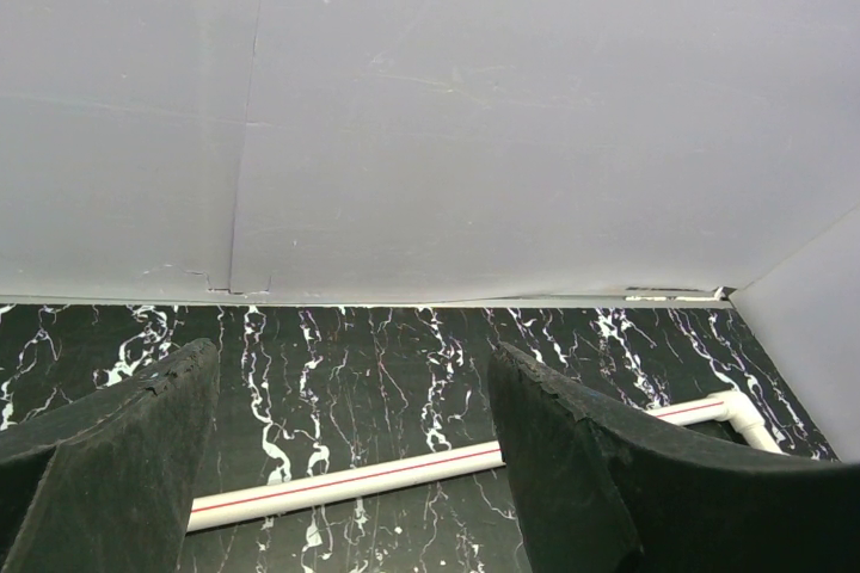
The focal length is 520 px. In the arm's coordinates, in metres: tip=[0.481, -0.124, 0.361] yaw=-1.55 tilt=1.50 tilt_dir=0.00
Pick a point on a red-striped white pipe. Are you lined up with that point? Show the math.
Red-striped white pipe: pixel (269, 500)
Spot straight below the gripper: (258, 556)
Gap right in the image ≈ 0.004 m
Gap up in the image ≈ 0.042 m
Image right, in the arm's axes = (cos(yaw), sin(yaw)) = (cos(-1.55), sin(-1.55)) = (0.021, -1.000)
Image up, in the arm's axes = (-sin(yaw), cos(yaw)) = (1.000, 0.021)
Move = gap right · image right + gap up · image up = 0.004 · (0.021, -1.000) + 0.042 · (1.000, 0.021) = (0.042, -0.003) m
New position = tip + move = (0.481, -0.124) + (0.042, -0.003) = (0.523, -0.127) m
Distance to move = √(0.042² + (-0.003)²) = 0.042 m
Lined up (within 0.02 m)? 0.042 ≥ 0.02, so no
